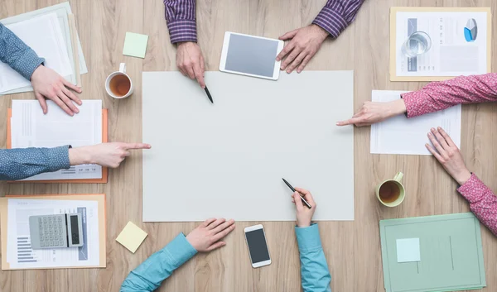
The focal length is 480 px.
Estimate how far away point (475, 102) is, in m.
1.60
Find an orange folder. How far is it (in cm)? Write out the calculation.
Pixel: (65, 180)
Opposite edges: (7, 145), (106, 167)
Apparent size = √((106 − 7)² + (167 − 145)²) = 101 px
Real size ≈ 34.2 cm
Distance from the camera = focal length × real size / apparent size = 480 × 34.2 / 101 = 162.5 cm
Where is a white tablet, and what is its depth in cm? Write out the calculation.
Pixel: (250, 55)
Opposite edges: (223, 50), (279, 62)
Apparent size = √((279 − 223)² + (62 − 50)²) = 57 px
Real size ≈ 19.3 cm
Distance from the camera = focal length × real size / apparent size = 480 × 19.3 / 57 = 162.5 cm
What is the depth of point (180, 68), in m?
1.58
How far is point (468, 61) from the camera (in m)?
1.60
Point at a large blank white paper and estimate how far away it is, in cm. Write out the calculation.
Pixel: (247, 146)
Opposite edges: (144, 152), (353, 141)
Apparent size = √((353 − 144)² + (152 − 141)²) = 209 px
Real size ≈ 70.3 cm
Distance from the camera = focal length × real size / apparent size = 480 × 70.3 / 209 = 161.5 cm
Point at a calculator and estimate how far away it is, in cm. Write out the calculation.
Pixel: (55, 231)
Opposite edges: (29, 232), (82, 230)
Apparent size = √((82 − 29)² + (232 − 230)²) = 53 px
Real size ≈ 17.9 cm
Distance from the camera = focal length × real size / apparent size = 480 × 17.9 / 53 = 162.1 cm
